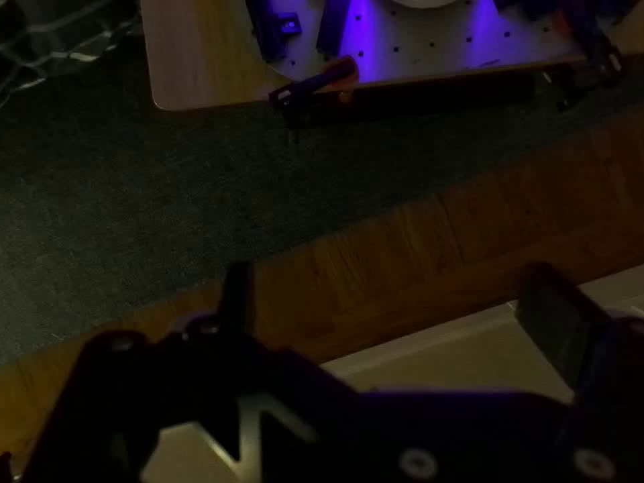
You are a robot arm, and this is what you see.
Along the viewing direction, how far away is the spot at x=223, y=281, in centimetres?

162.9 cm.

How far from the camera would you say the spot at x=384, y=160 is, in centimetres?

150.6 cm.

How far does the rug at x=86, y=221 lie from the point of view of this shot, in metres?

1.651 m.

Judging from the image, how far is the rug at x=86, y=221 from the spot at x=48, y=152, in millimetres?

261 mm.

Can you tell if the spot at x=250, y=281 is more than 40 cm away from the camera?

No.

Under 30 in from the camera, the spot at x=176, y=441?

No.

